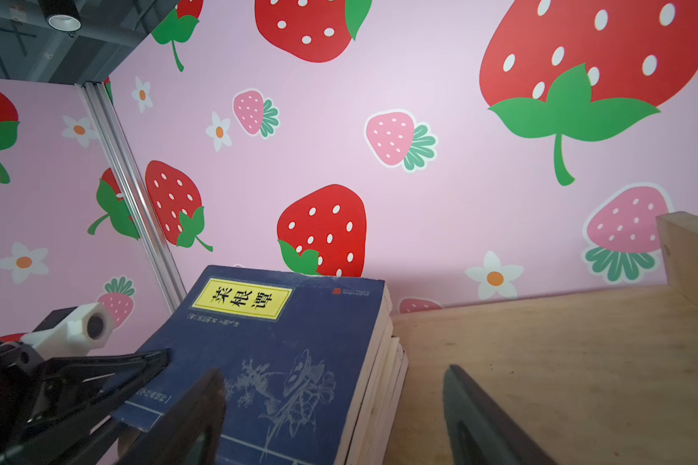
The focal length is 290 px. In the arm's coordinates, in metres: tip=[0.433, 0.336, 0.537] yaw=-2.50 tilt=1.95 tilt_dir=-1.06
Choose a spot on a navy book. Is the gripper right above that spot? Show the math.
Navy book: pixel (289, 332)
Where the gripper would land: below the picture
Gap right in the picture ≈ -0.039 m
Gap up in the picture ≈ 0.113 m
Picture right, in the arm's axes = (cos(yaw), sin(yaw)) = (cos(-2.50), sin(-2.50)) = (-0.801, -0.598)
Picture up, in the arm's axes = (-sin(yaw), cos(yaw)) = (0.598, -0.801)
Move = gap right × picture right + gap up × picture up = -0.039 × (-0.801, -0.598) + 0.113 × (0.598, -0.801) = (0.099, -0.067) m
Goal = tip + move = (0.433, 0.336) + (0.099, -0.067) = (0.532, 0.269) m
Distance to move = √(0.099² + (-0.067)²) = 0.120 m
Lined up (within 0.02 m)? 0.120 ≥ 0.02, so no
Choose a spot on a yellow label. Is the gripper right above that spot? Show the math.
Yellow label: pixel (232, 297)
Where the gripper would land: below the picture
Gap right in the picture ≈ -0.089 m
Gap up in the picture ≈ 0.155 m
Picture right, in the arm's axes = (cos(yaw), sin(yaw)) = (cos(-2.50), sin(-2.50)) = (-0.801, -0.598)
Picture up, in the arm's axes = (-sin(yaw), cos(yaw)) = (0.598, -0.801)
Move = gap right × picture right + gap up × picture up = -0.089 × (-0.801, -0.598) + 0.155 × (0.598, -0.801) = (0.164, -0.071) m
Goal = tip + move = (0.433, 0.336) + (0.164, -0.071) = (0.597, 0.265) m
Distance to move = √(0.164² + (-0.071)²) = 0.179 m
Lined up (within 0.02 m)? 0.179 ≥ 0.02, so no
